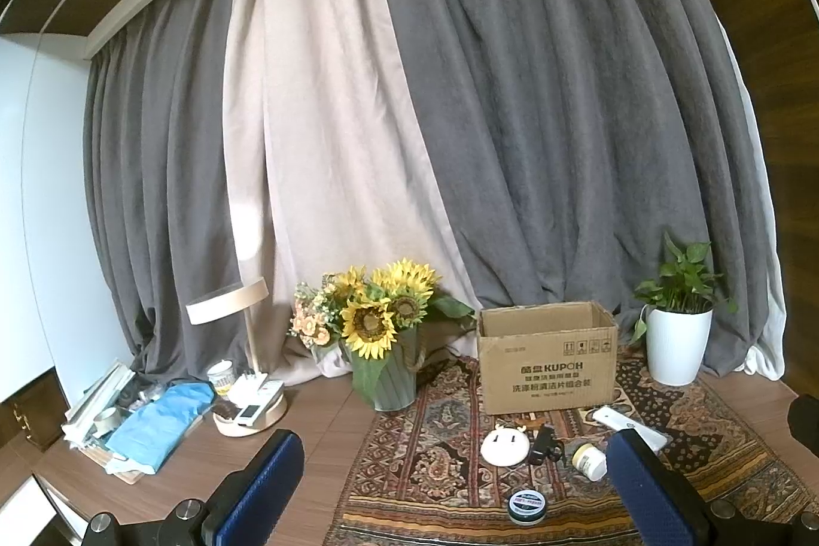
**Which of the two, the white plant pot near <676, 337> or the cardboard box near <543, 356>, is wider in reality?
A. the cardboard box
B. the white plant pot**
A

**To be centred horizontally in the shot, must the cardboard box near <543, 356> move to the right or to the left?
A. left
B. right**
A

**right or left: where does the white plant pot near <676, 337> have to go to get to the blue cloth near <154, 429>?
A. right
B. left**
B

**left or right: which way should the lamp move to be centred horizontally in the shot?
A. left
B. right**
B

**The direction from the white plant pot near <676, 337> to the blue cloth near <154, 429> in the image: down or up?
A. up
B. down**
B

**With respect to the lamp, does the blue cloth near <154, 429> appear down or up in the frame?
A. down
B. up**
A

